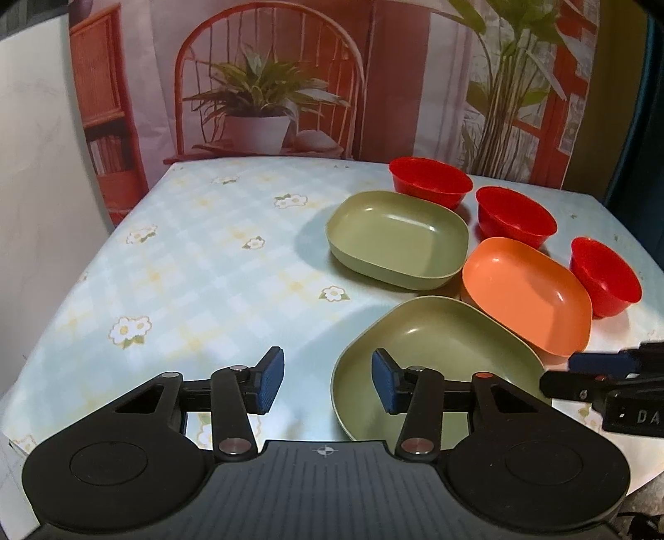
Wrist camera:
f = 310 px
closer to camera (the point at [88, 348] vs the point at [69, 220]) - the point at [88, 348]
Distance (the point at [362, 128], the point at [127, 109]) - 56 cm
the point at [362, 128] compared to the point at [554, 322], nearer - the point at [554, 322]
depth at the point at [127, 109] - 55 cm
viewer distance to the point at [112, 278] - 29 cm
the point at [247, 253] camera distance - 33 cm
